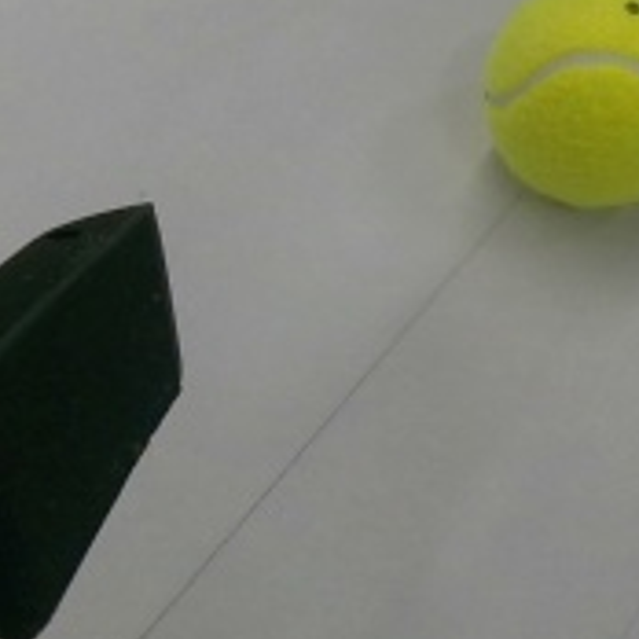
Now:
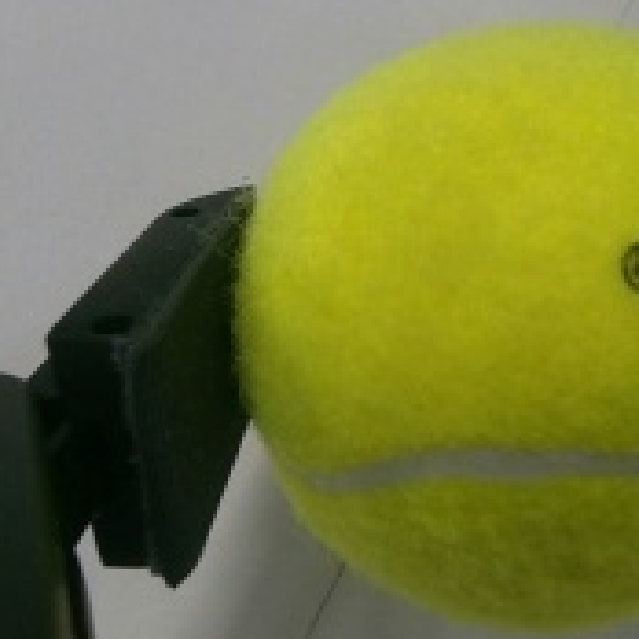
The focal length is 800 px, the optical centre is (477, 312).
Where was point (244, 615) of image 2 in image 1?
[444, 236]
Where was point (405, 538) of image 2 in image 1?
[546, 133]
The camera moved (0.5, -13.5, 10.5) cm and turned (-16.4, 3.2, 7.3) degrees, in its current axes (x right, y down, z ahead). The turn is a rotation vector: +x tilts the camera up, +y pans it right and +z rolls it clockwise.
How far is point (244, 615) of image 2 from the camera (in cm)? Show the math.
In image 1: (444, 236)
Lens distortion: small
Corrected for the turn = (444, 236) rotated by (16.4, -3.2, -7.3) degrees = (369, 0)
Shift in y = 0 - 615 = -615 px
Pixels from centre = 0 - 312 = -312 px
Depth = (focal length * move down - pixels from centre * move ahead) / shift = (800 * (-13.5) - (-312) * 10.5) / (-615) = (-10800 - (-3276)) / (-615) = -7524 / (-615) = 12.2 cm
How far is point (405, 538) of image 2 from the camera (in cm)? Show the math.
In image 1: (546, 133)
Lens distortion: small
Corrected for the turn = (546, 133) rotated by (16.4, -3.2, -7.3) degrees = (465, -136)
Shift in y = -136 - 538 = -674 px
Pixels from centre = -136 - 312 = -448 px
Depth = (focal length * move down - pixels from centre * move ahead) / shift = (800 * (-13.5) - (-448) * 10.5) / (-674) = (-10800 - (-4704)) / (-674) = -6096 / (-674) = 9.0 cm
